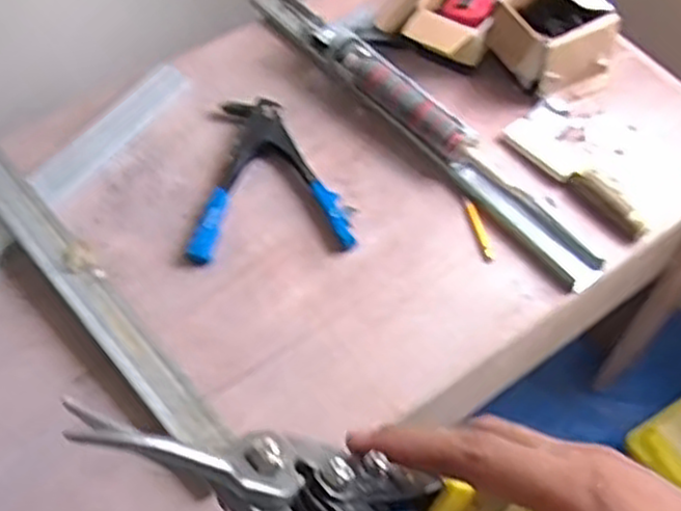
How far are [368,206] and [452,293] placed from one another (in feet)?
0.516

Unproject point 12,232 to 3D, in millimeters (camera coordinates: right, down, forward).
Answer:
(-381, -27, 923)

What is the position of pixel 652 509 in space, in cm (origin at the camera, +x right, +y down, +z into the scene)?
(10.2, 8.3, 25.3)

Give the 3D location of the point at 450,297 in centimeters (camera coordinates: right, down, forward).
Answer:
(12.8, 4.9, 91.0)

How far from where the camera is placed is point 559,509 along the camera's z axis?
0.832 feet

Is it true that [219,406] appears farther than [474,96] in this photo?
No

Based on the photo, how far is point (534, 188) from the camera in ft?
3.206

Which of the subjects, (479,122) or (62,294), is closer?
(62,294)

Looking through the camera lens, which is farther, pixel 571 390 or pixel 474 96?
pixel 571 390

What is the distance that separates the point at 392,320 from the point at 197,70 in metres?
0.472

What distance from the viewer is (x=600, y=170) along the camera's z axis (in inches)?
39.93

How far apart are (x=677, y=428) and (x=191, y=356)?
3.044 ft

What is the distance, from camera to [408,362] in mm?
867

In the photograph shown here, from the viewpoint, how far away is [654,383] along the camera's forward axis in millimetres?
1598

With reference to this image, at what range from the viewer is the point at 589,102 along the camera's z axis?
105.7 cm

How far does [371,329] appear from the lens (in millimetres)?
888

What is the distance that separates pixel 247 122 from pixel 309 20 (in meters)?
0.197

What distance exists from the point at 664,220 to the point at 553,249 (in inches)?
7.07

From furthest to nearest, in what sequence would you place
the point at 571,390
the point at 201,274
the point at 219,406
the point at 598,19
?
1. the point at 571,390
2. the point at 598,19
3. the point at 201,274
4. the point at 219,406

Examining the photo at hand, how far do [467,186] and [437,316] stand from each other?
7.08 inches

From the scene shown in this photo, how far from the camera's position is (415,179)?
996mm

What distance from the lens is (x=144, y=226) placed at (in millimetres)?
970

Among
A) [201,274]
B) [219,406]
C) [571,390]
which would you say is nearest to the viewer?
[219,406]
